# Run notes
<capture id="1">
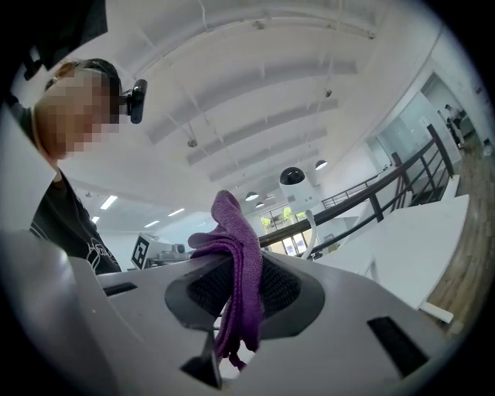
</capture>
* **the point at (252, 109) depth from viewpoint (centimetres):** 277
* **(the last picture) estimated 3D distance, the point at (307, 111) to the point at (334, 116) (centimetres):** 154
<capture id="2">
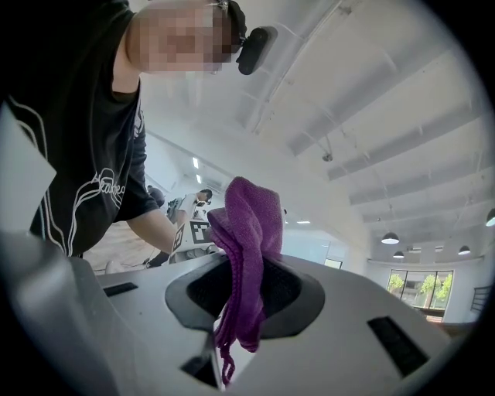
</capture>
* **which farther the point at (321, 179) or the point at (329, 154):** point at (321, 179)
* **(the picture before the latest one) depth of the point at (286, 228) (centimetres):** 85
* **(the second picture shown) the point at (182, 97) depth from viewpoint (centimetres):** 238
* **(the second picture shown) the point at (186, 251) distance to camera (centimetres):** 21
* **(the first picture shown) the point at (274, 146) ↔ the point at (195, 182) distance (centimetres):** 347
